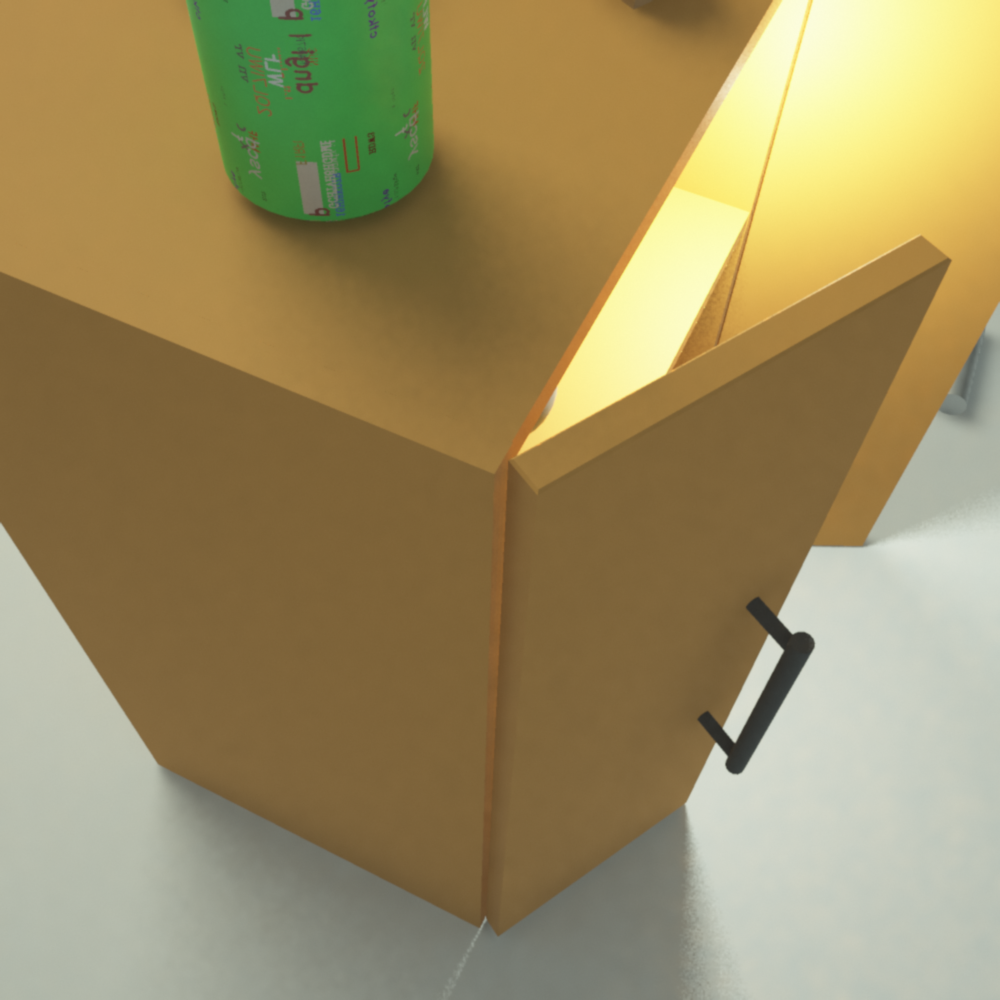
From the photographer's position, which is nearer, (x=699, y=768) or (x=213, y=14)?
(x=213, y=14)

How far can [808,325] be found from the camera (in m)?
0.343

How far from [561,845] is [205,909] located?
263mm

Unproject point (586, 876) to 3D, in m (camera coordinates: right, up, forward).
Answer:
(0.059, -0.257, 0.777)

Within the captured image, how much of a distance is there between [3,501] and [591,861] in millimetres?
441

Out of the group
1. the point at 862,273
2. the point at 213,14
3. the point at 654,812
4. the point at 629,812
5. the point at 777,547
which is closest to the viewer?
the point at 213,14

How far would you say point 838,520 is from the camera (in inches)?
35.09

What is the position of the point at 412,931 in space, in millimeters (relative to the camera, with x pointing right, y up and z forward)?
(-58, -286, 755)

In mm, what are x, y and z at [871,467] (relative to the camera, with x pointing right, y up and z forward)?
(271, 24, 830)

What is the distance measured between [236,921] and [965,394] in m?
0.724

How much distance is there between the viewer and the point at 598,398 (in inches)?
21.54

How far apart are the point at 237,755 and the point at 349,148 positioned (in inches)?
17.80

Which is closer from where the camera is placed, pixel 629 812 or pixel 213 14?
pixel 213 14

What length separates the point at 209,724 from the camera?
66.0 centimetres

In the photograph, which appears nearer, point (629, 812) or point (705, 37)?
point (705, 37)

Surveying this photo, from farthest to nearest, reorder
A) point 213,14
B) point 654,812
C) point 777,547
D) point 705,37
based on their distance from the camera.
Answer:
point 654,812 > point 777,547 > point 705,37 > point 213,14

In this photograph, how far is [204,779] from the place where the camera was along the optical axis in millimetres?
783

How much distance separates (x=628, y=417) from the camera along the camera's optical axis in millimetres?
322

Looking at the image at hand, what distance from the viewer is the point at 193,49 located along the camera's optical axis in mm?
409

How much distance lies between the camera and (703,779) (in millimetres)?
817

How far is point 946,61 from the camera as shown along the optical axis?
0.546 meters

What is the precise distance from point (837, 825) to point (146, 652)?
491 mm

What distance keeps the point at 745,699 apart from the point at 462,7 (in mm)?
575
